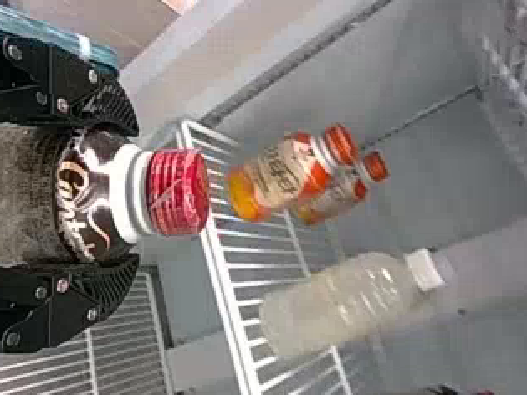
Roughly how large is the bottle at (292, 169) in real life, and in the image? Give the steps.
Physical size ≈ 13.1 cm
Edge pixels: (230, 201), (352, 140)
Size in pixels = √((352 − 230)² + (201 − 140)²) = 136 px
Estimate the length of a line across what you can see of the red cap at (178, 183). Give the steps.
Physical size ≈ 3.8 cm
Edge pixels: (178, 149), (178, 233)
Size in pixels = 233 − 149 = 84 px
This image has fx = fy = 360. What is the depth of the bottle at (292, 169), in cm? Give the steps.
Depth = focal length × physical size / size in pixels = 360 × 13.1 / 136 = 34.7 cm
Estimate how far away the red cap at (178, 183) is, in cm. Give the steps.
Depth = focal length × physical size / size in pixels = 360 × 3.8 / 84 = 16.3 cm
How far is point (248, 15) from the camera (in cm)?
29.0
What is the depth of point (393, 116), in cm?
52.7
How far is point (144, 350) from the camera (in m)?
0.741
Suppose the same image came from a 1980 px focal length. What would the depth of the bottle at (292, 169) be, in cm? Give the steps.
Depth = focal length × physical size / size in pixels = 1980 × 13.1 / 136 = 190.7 cm
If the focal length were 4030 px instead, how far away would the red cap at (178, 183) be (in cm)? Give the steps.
Depth = focal length × physical size / size in pixels = 4030 × 3.8 / 84 = 182.3 cm
